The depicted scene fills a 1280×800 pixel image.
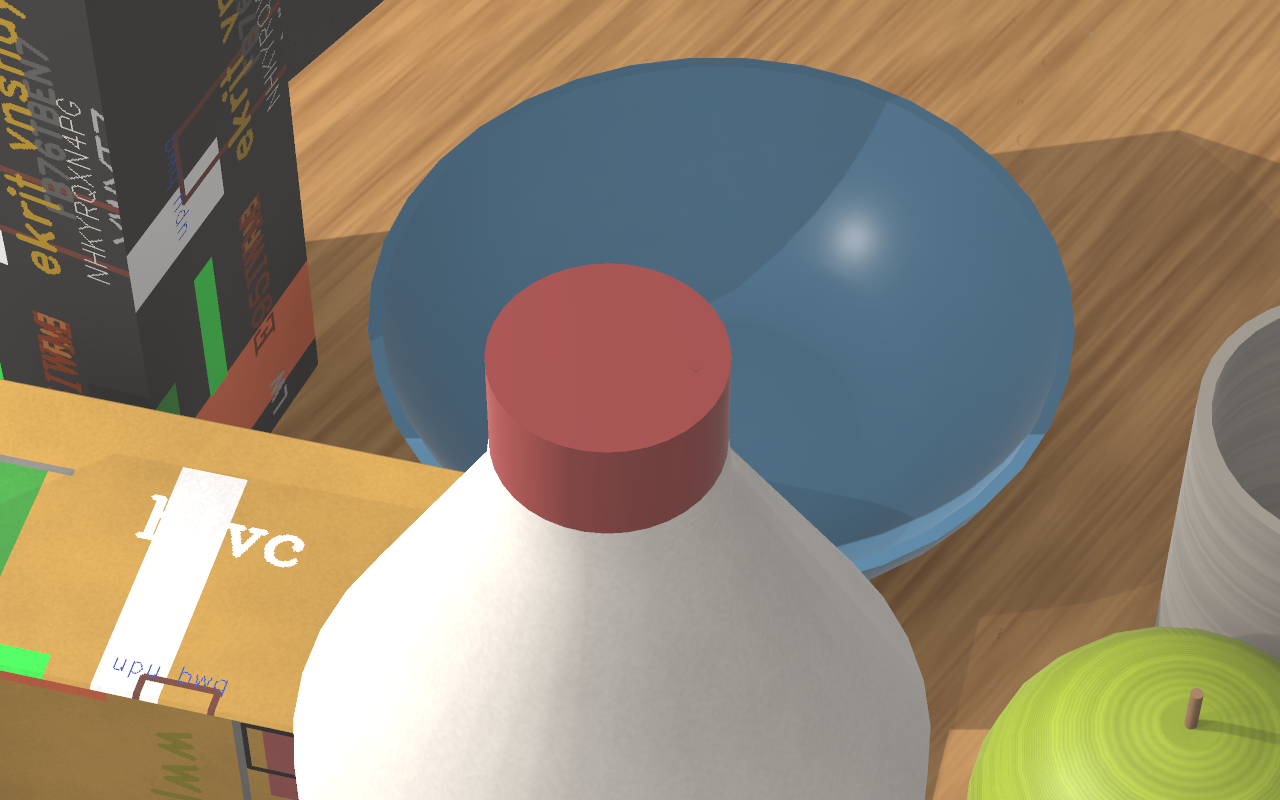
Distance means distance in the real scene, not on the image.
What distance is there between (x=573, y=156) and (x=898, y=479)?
10.8 cm

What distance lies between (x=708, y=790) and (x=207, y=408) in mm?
347

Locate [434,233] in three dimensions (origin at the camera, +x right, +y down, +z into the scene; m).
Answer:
(-0.047, -0.038, 0.820)

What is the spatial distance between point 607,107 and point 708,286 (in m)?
0.049

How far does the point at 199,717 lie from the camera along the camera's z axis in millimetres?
695

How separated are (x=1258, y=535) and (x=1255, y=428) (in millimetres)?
62

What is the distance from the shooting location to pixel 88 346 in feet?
2.480

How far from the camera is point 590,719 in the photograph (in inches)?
17.97

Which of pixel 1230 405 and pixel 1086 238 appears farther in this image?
pixel 1086 238

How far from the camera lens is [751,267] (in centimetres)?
85.2

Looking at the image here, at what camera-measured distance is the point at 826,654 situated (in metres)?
0.474

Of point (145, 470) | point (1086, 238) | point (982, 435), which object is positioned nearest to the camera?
point (145, 470)

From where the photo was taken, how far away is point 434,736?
467 mm

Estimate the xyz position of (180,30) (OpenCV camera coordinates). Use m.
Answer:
(-0.091, -0.073, 0.713)

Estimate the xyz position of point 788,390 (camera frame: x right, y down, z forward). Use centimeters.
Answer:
(3.4, -0.2, 83.4)

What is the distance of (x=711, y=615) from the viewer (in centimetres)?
45.5

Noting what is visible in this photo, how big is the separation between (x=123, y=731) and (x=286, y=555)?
4.7 centimetres

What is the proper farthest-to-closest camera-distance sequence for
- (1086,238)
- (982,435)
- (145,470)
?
(1086,238) > (982,435) > (145,470)

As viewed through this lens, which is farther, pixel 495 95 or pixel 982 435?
pixel 495 95

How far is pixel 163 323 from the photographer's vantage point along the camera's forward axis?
753mm

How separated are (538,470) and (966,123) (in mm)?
473

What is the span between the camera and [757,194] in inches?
33.52
